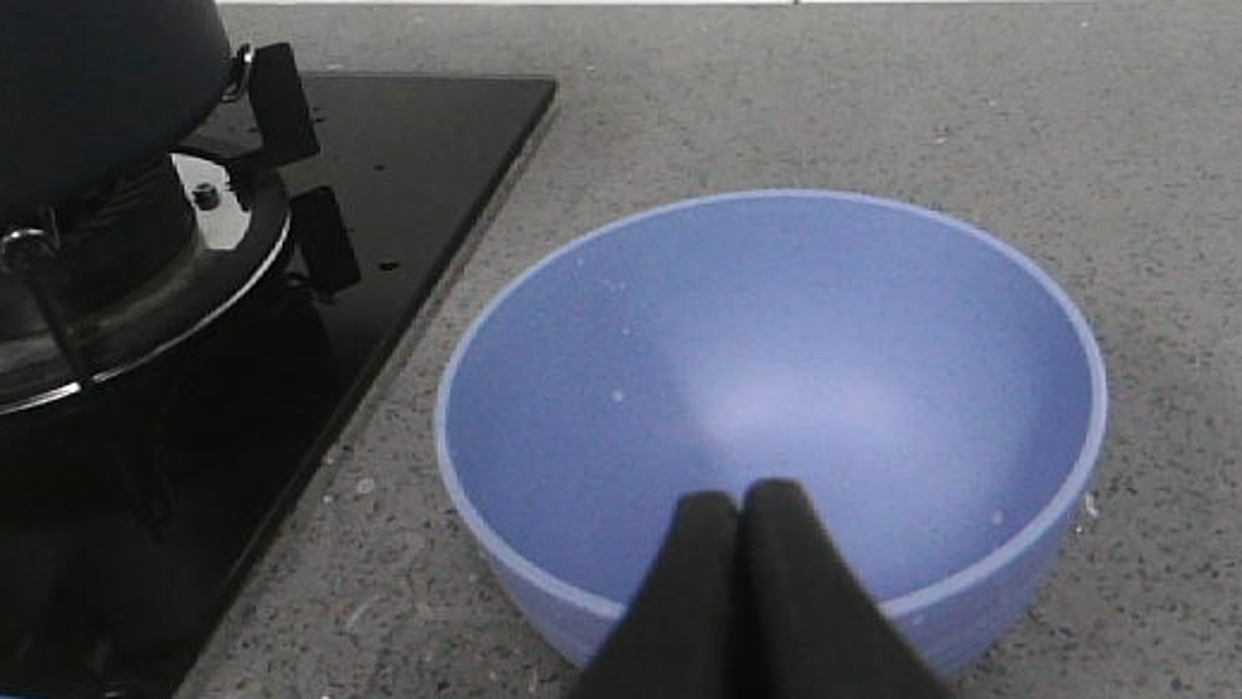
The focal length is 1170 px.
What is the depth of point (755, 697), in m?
0.093
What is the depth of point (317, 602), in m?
0.311
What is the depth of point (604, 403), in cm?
32.1
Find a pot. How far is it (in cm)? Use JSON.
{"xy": [101, 53], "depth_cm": 34.8}
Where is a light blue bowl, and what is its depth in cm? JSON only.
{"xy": [867, 350], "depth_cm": 33.4}
